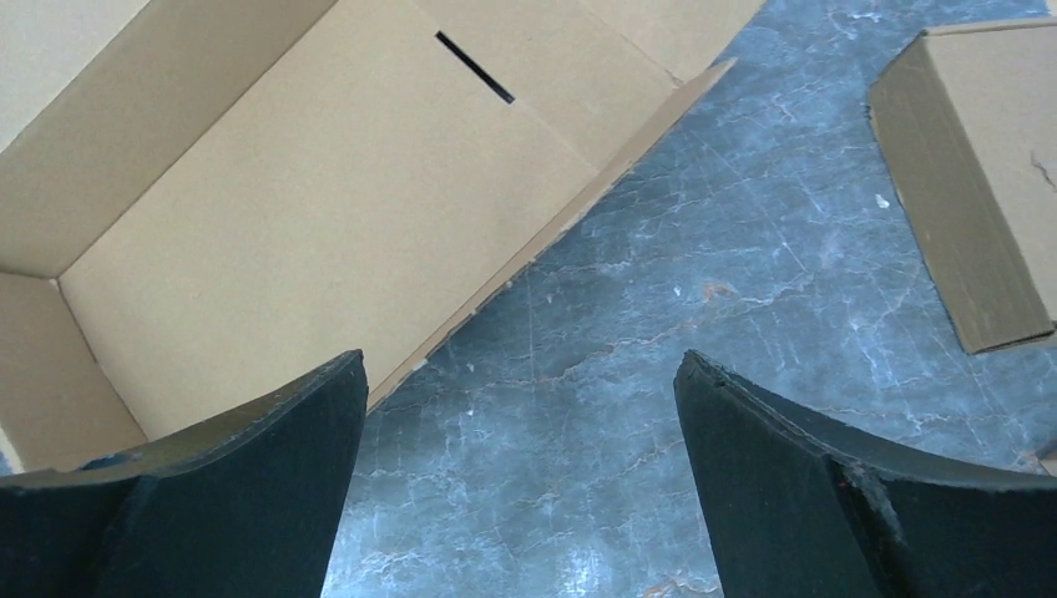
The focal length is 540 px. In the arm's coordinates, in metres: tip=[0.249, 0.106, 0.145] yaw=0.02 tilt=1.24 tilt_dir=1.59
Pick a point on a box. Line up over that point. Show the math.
Box: at (962, 96)
Going straight down, the gripper lands at: (522, 425)
Gap right in the image ≈ 0.239 m
Gap up in the image ≈ 0.169 m
Image right, in the arm's axes = (cos(yaw), sin(yaw)) = (cos(0.02), sin(0.02)) = (1.000, 0.020)
Image up, in the arm's axes = (-sin(yaw), cos(yaw)) = (-0.020, 1.000)
Move = gap right · image right + gap up · image up = 0.239 · (1.000, 0.020) + 0.169 · (-0.020, 1.000) = (0.236, 0.174) m
Target = tip + move = (0.249, 0.106) + (0.236, 0.174) = (0.485, 0.280) m
Distance to move = √(0.236² + 0.174²) = 0.293 m
Lined up before moving (within 0.02 m)? 0.293 ≥ 0.02, so no
